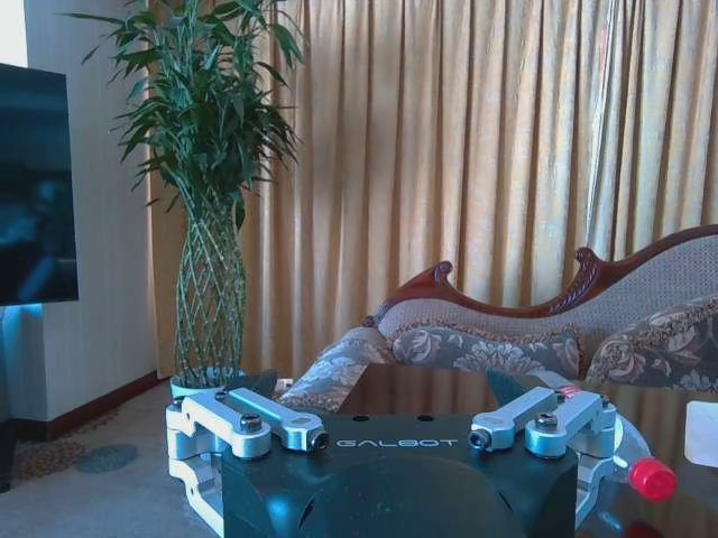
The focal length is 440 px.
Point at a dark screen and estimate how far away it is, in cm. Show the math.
Position in the image: (33, 184)
Opposite edges: (39, 71), (39, 303)
Apparent size = 303 - 71 = 232 px
Real size ≈ 92.7 cm
Depth = focal length * real size / apparent size = 440 * 92.7 / 232 = 175.8 cm
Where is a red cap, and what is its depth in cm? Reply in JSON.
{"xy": [652, 479], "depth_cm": 37.1}
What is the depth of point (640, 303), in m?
1.676
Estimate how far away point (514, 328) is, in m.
1.736
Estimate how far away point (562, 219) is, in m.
2.228
